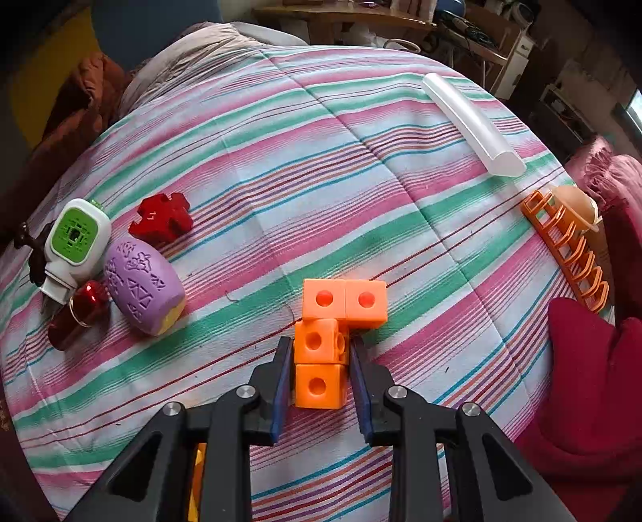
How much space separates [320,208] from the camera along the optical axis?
0.492ft

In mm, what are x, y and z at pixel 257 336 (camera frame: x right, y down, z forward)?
(-32, 29, 124)

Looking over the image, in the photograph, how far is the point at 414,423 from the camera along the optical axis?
0.06m

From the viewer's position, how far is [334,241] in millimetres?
142

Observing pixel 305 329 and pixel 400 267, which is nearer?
pixel 305 329

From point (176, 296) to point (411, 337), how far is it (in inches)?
5.00

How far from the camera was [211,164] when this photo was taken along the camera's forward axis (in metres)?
0.17

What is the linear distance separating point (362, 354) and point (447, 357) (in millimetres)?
55

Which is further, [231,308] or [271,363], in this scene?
[231,308]

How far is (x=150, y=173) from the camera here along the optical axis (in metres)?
0.16

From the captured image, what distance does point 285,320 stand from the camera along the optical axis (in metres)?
0.13

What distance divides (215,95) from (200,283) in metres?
0.23

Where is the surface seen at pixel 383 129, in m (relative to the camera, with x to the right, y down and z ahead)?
(0.056, -0.131, 0.179)

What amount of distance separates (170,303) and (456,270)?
0.17m

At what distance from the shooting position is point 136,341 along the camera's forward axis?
0.394 ft

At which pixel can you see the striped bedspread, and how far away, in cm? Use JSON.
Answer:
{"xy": [281, 161], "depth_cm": 16.4}

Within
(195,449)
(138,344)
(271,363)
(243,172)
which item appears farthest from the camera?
(243,172)

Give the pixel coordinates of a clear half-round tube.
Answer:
(474, 125)

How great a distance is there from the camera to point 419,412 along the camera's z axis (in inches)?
2.58
